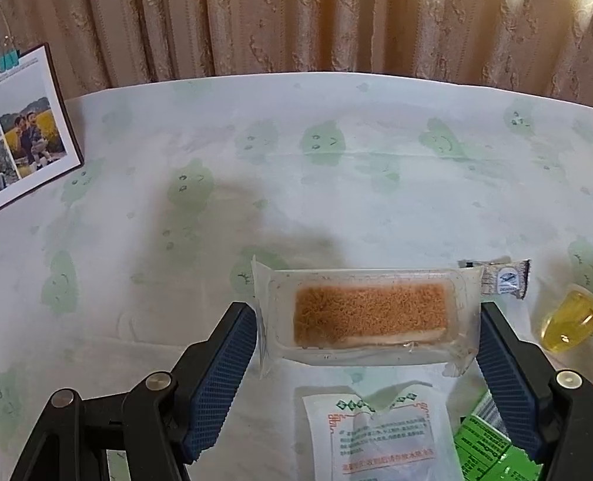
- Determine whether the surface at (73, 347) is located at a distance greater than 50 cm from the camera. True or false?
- False.
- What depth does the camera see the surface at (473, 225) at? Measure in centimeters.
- 27.6 cm.
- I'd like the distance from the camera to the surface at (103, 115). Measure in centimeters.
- 38.5 cm.
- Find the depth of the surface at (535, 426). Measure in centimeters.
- 5.7 cm.
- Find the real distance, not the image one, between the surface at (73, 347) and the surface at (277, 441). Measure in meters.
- 0.165 m.
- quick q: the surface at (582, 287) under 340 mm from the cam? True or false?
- True.
